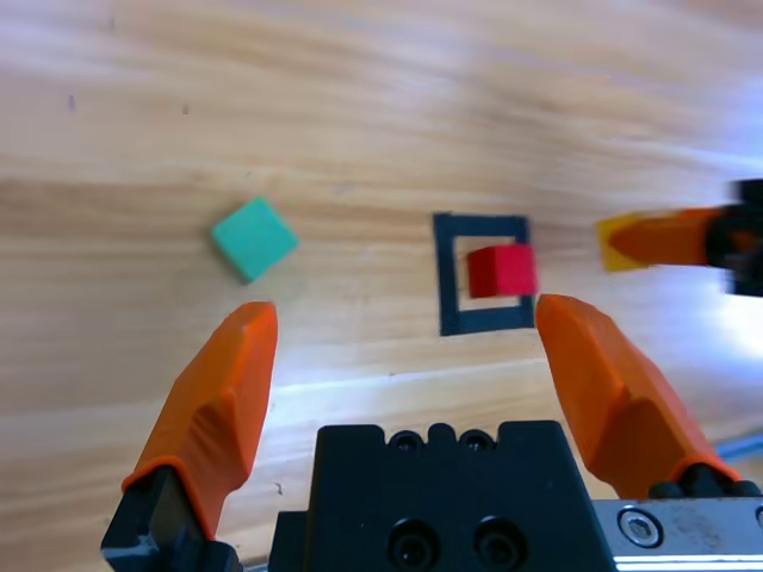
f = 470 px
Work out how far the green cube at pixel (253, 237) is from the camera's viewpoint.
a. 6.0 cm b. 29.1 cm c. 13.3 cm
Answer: b
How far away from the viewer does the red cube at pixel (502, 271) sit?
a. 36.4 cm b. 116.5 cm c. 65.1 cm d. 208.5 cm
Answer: a
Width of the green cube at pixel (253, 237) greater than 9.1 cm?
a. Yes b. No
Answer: b
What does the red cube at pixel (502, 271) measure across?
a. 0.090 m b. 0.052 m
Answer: b
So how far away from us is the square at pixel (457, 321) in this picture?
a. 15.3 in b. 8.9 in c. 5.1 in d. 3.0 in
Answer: a
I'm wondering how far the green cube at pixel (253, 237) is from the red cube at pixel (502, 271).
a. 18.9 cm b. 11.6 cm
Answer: a
